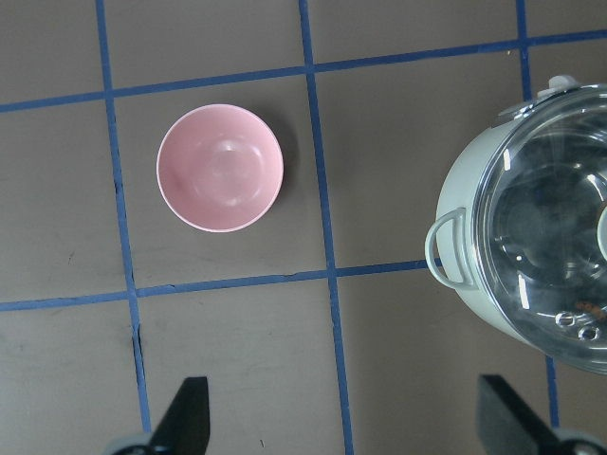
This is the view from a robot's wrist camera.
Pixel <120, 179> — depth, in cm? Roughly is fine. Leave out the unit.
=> 52
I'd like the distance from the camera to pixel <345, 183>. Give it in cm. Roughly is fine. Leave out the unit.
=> 51
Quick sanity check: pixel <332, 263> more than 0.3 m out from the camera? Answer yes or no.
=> Yes.
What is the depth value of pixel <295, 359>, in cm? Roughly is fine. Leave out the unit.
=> 52
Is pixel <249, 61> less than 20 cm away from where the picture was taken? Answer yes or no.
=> No.
